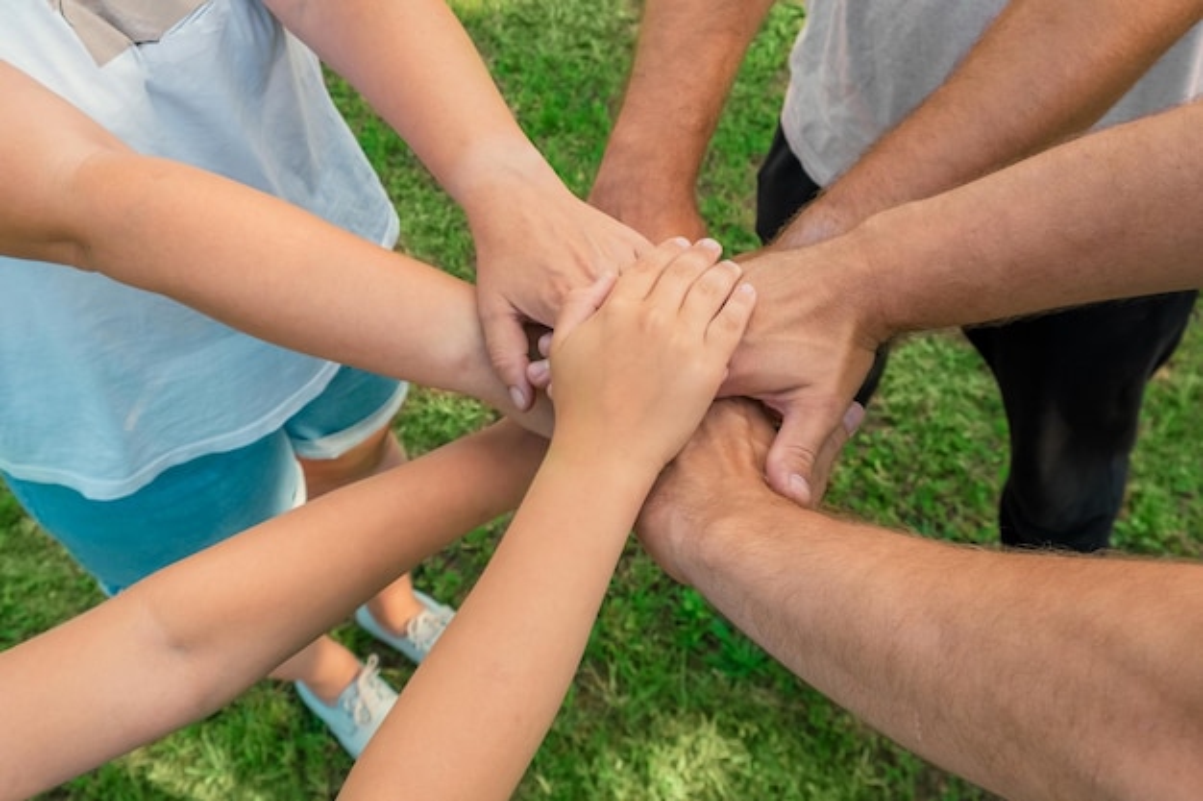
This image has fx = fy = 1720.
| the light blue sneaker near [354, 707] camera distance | 7 feet |
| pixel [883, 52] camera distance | 6 feet |
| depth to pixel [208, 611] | 5 feet |
